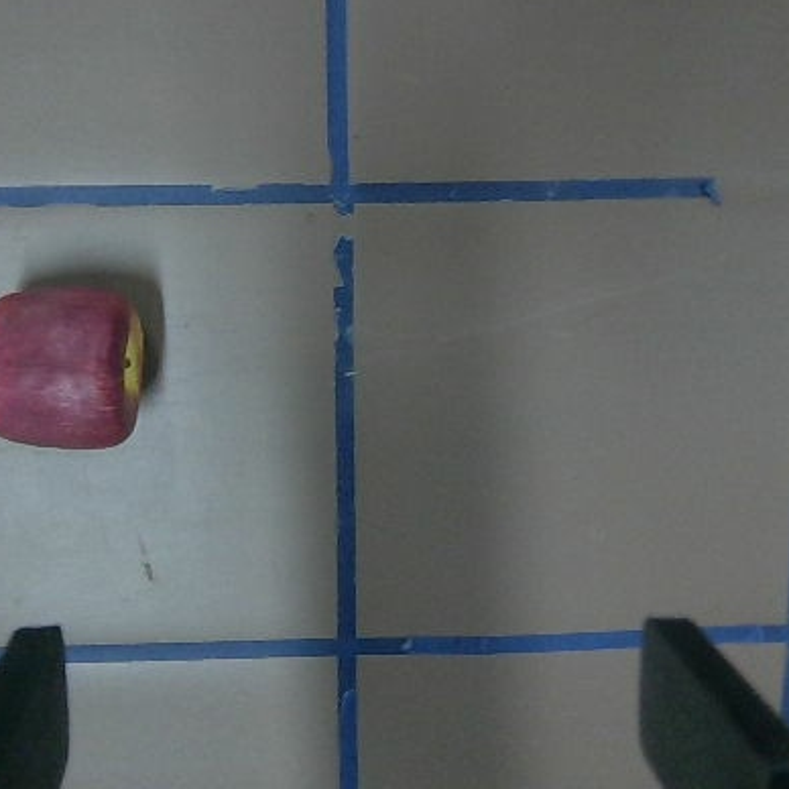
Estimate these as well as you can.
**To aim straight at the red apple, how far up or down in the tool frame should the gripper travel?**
up by 1.2 cm

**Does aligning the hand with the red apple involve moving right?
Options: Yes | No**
No

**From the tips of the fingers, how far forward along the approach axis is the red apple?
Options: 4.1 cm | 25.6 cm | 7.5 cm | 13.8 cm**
25.6 cm

